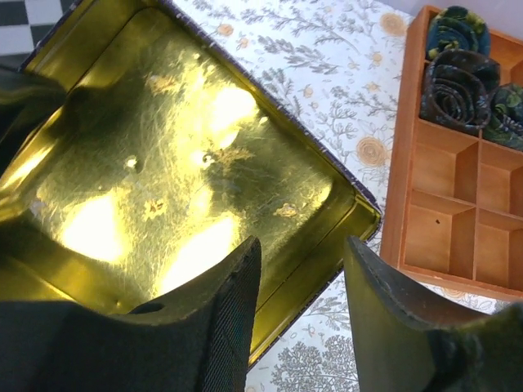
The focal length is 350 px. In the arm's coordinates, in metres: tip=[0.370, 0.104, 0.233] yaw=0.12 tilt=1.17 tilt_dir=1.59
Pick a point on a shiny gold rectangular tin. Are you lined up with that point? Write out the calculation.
Shiny gold rectangular tin: pixel (167, 167)
Going straight down, the gripper lands at: (278, 261)
Offset right in the image: about -0.067 m
Offset up in the image: about 0.052 m
Image right, in the arm's axes = (cos(yaw), sin(yaw)) = (cos(0.12), sin(0.12)) = (0.993, 0.120)
Image up, in the arm's axes = (-sin(yaw), cos(yaw)) = (-0.120, 0.993)
Move = offset right * image right + offset up * image up = -0.067 * (0.993, 0.120) + 0.052 * (-0.120, 0.993) = (-0.073, 0.044) m
Goal = tip + move = (0.370, 0.104) + (-0.073, 0.044) = (0.297, 0.148) m
Distance to move = sqrt((-0.073)^2 + 0.044^2) = 0.085 m
Lined up (within 0.02 m)? 0.085 >= 0.02, so no
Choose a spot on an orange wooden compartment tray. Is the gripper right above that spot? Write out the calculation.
Orange wooden compartment tray: pixel (449, 167)
Going straight down, the gripper lands at: (278, 261)
Offset right in the image: about 0.244 m
Offset up in the image: about 0.141 m
Image right, in the arm's axes = (cos(yaw), sin(yaw)) = (cos(0.12), sin(0.12)) = (0.993, 0.120)
Image up, in the arm's axes = (-sin(yaw), cos(yaw)) = (-0.120, 0.993)
Move = offset right * image right + offset up * image up = 0.244 * (0.993, 0.120) + 0.141 * (-0.120, 0.993) = (0.225, 0.169) m
Goal = tip + move = (0.370, 0.104) + (0.225, 0.169) = (0.595, 0.273) m
Distance to move = sqrt(0.225^2 + 0.169^2) = 0.281 m
Lined up (within 0.02 m)? 0.281 >= 0.02, so no
